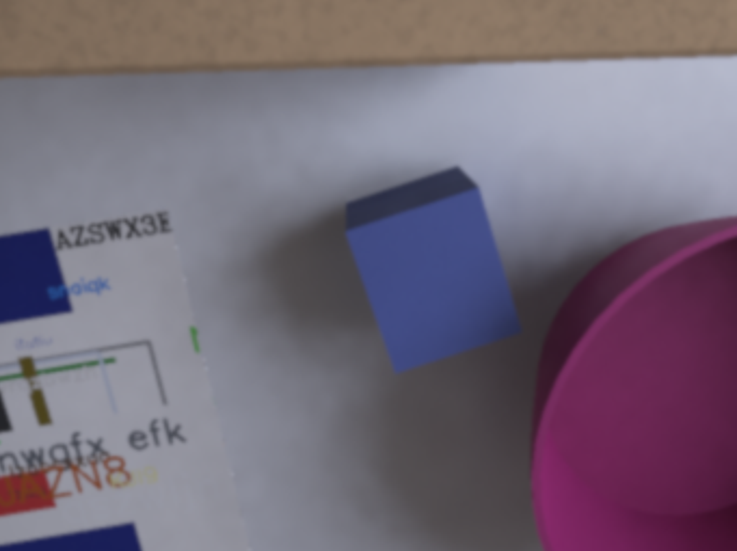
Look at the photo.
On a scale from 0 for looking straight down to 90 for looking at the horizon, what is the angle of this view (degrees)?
15°
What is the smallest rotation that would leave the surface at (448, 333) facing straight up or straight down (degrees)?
0°
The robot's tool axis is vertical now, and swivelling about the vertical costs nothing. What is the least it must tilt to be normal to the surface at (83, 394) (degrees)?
0°
